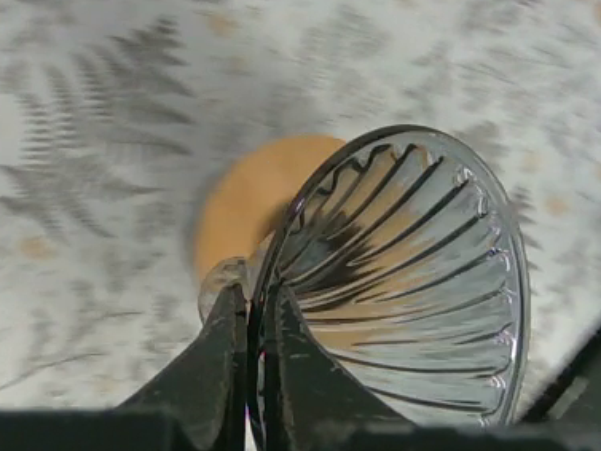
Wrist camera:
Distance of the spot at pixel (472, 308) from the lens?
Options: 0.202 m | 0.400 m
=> 0.202 m
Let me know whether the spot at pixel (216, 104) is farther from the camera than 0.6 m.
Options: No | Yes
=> No
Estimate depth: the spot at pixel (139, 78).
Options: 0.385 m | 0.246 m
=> 0.385 m
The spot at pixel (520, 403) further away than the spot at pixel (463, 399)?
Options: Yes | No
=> Yes
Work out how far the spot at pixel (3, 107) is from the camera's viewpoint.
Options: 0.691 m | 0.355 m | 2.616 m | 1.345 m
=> 0.355 m
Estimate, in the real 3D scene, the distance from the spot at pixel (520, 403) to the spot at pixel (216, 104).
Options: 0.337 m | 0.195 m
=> 0.337 m
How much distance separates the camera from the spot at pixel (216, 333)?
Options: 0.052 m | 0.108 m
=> 0.108 m
